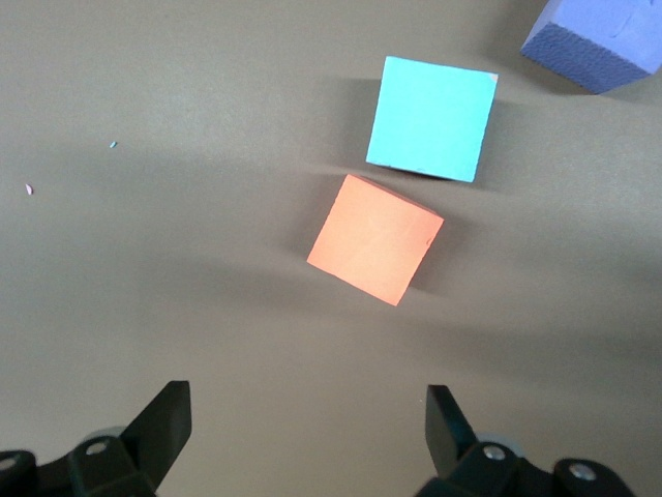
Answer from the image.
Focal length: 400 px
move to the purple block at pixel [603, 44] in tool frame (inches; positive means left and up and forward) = (-5.8, 6.5, 2.2)
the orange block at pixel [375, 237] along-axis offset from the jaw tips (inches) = 3.2
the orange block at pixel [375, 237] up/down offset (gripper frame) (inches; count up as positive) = 2.5
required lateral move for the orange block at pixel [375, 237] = right
